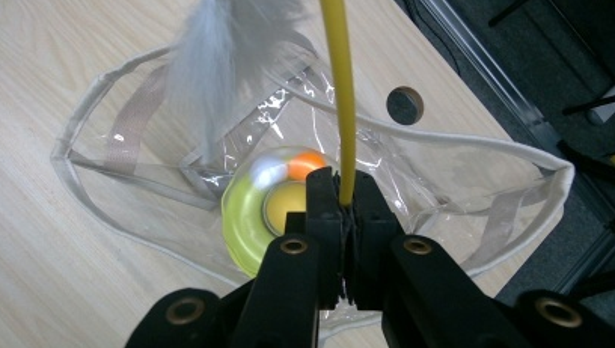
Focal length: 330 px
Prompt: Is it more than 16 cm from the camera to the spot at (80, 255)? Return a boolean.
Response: True

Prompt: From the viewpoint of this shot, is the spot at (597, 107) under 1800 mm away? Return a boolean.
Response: True

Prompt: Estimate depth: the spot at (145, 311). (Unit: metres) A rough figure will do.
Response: 0.34 m

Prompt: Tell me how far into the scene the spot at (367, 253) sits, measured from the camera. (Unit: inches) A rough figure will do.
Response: 3 in

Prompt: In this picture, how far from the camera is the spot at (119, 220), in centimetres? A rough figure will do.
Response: 34 cm

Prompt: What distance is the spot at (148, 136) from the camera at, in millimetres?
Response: 355 mm

